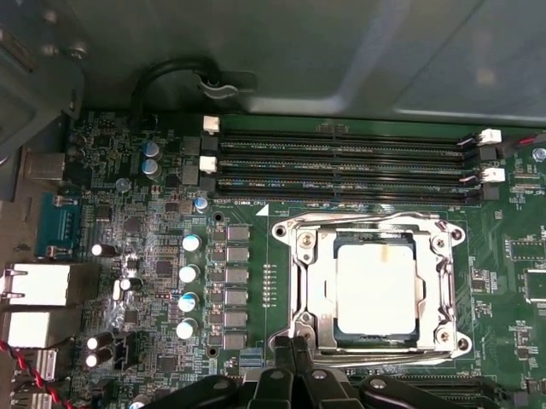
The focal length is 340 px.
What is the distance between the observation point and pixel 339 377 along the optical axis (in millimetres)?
107

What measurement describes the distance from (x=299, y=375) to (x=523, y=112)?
17.7 cm

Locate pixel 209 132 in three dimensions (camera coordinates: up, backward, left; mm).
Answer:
(38, -169, 32)

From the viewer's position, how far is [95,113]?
0.590 ft

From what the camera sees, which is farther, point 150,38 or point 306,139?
point 306,139

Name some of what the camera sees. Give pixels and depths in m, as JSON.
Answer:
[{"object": "closed cpu cover", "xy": [311, 290], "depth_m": 0.166}]

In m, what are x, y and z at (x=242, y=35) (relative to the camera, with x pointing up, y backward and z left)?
(0.066, -0.127, 0.012)

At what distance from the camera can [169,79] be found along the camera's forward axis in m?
0.155

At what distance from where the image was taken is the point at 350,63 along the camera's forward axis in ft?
0.467

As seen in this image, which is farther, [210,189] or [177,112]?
[177,112]

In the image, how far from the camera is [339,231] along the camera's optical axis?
0.172 m

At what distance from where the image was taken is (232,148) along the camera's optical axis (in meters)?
0.177

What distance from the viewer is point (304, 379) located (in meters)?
0.106

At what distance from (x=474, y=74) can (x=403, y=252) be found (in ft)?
0.284

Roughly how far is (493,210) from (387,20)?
125mm

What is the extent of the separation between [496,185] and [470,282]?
5.6 centimetres

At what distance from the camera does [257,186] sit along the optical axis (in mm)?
177

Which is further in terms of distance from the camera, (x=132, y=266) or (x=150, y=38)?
(x=132, y=266)
